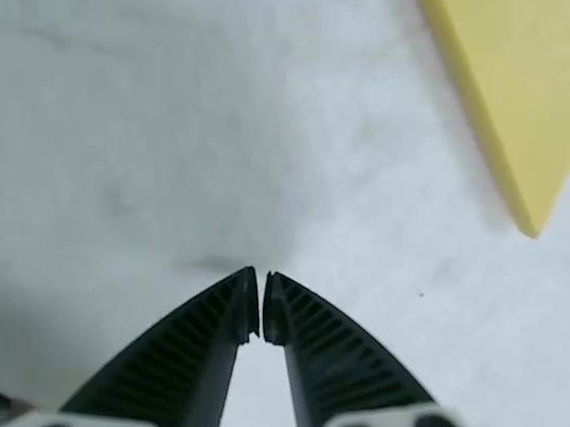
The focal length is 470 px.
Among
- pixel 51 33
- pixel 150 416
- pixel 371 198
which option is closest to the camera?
pixel 150 416

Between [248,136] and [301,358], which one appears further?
[248,136]

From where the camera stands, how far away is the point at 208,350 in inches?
3.83

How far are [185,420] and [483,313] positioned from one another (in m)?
0.099

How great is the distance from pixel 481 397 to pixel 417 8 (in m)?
0.120

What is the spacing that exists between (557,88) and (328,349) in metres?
0.090

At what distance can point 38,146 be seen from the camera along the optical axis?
114mm

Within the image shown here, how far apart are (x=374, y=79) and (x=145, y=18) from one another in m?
0.056

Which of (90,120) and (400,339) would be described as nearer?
(90,120)

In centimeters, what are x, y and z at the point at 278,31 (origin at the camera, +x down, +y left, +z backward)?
(-4.3, 0.1, -11.2)

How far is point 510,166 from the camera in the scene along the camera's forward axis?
12.6 centimetres

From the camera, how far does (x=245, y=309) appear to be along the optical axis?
0.115 m

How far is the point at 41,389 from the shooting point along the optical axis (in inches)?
5.26

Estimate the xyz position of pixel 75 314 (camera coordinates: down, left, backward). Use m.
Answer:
(0.028, 0.057, -0.128)

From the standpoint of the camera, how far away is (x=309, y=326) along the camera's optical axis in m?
0.102

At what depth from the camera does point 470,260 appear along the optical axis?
0.449ft

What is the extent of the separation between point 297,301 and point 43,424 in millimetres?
57

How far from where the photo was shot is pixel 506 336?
14.6 cm

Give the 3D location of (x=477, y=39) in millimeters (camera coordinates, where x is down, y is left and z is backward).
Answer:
(-42, -47, -115)

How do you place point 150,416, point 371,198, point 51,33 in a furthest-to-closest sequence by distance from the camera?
point 371,198, point 51,33, point 150,416

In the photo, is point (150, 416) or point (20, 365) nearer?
point (150, 416)

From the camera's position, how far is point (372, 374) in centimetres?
8.9
